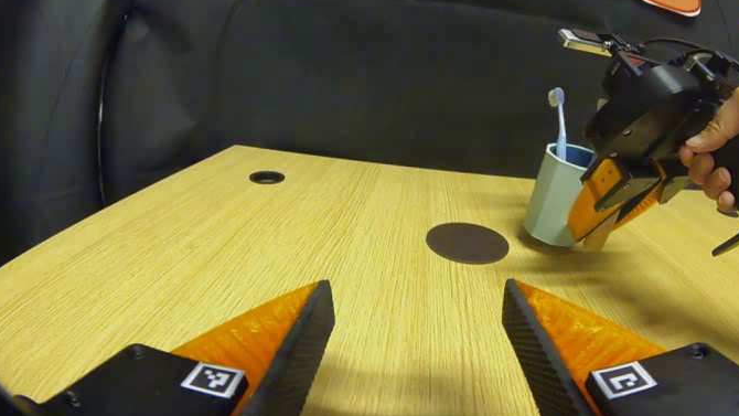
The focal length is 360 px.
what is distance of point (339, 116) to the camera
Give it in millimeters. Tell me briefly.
Roughly 619mm.
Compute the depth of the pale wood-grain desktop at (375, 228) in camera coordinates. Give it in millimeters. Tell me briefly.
Maybe 425mm.
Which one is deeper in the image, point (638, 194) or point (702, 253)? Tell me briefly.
It would be point (702, 253).
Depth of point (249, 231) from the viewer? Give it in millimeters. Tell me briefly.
Maybe 390mm.
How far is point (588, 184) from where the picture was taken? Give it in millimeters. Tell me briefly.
Roughly 264mm from the viewpoint.
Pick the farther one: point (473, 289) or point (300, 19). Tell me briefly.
Probably point (300, 19).
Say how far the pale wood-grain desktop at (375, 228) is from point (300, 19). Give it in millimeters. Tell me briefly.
About 441mm apart.
